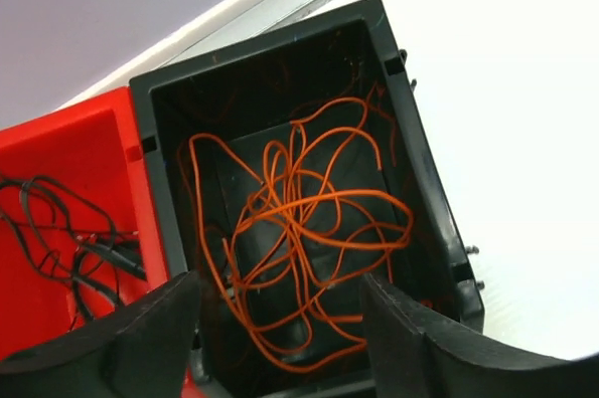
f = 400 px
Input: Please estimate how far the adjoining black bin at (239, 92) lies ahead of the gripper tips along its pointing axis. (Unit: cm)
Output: 9.5 centimetres.
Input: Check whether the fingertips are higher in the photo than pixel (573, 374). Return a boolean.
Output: True.
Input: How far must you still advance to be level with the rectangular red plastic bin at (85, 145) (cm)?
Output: 8.2 centimetres.
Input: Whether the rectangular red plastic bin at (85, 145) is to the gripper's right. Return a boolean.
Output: False
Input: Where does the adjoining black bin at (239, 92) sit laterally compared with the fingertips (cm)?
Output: Left by 2.1 centimetres.
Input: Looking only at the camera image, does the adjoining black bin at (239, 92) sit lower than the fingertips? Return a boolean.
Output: False.
